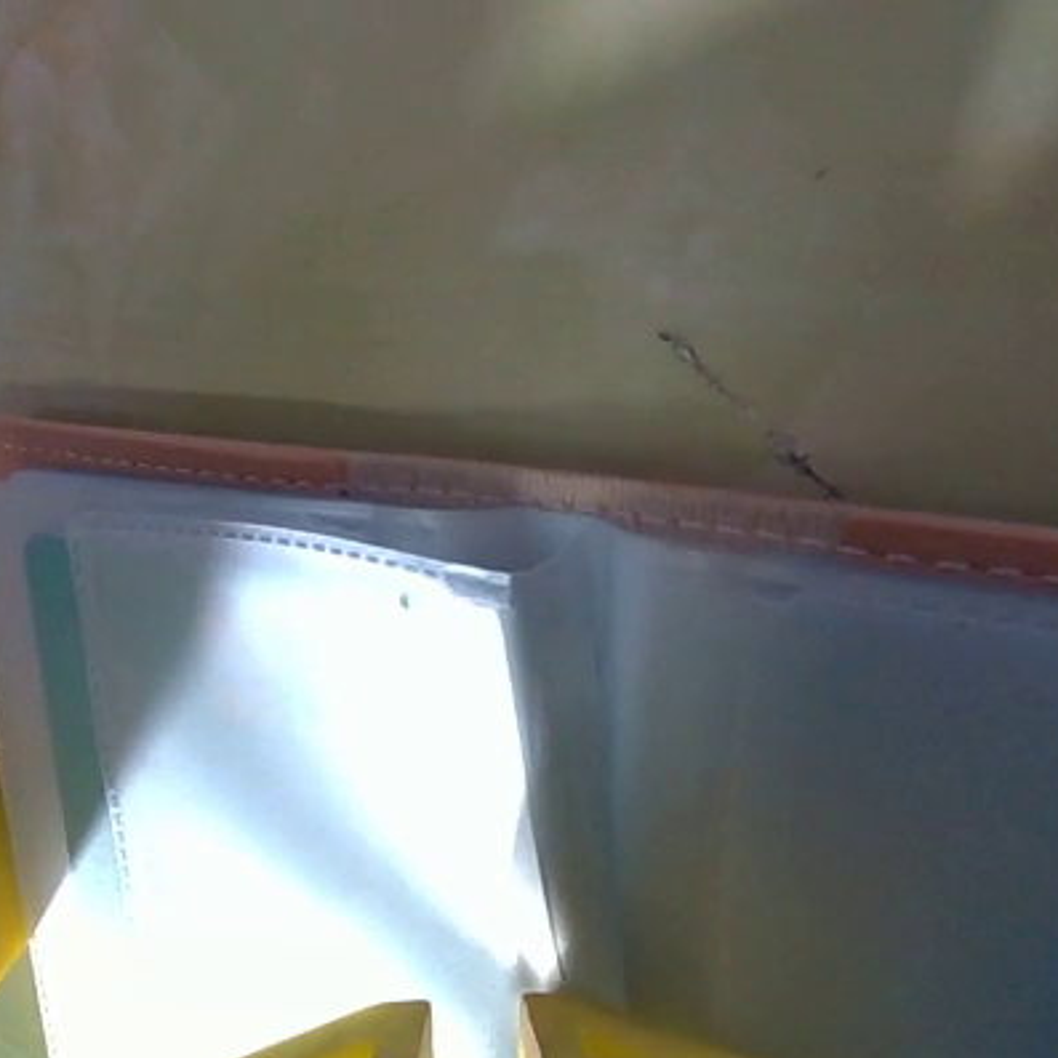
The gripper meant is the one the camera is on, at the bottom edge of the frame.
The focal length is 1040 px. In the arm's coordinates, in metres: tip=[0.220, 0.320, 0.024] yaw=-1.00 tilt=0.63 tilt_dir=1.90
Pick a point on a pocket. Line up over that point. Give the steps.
Pocket: pixel (321, 771)
Spot straight below the gripper: (503, 1024)
Offset right in the picture ≈ -0.018 m
Offset up in the picture ≈ 0.022 m
Picture right, in the arm's axes = (cos(yaw), sin(yaw)) = (cos(-1.00), sin(-1.00)) = (0.540, -0.841)
Picture up, in the arm's axes = (-sin(yaw), cos(yaw)) = (0.841, 0.540)
Move = offset right × picture right + offset up × picture up = -0.018 × (0.540, -0.841) + 0.022 × (0.841, 0.540) = (0.009, 0.027) m
Target = tip + move = (0.220, 0.320) + (0.009, 0.027) = (0.229, 0.347) m
Length of the move = √(0.009² + 0.027²) = 0.028 m
Already lined up (within 0.02 m)? 0.028 ≥ 0.02, so no
